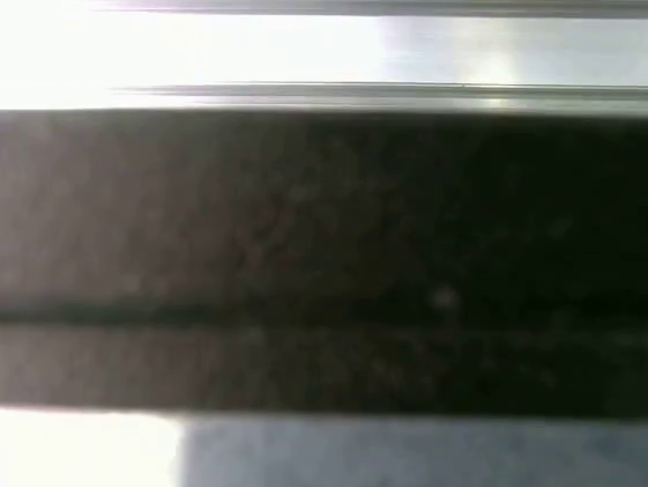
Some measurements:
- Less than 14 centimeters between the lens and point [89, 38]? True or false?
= False.
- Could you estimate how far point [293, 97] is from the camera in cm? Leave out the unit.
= 19.6
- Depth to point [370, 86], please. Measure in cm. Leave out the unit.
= 19.7
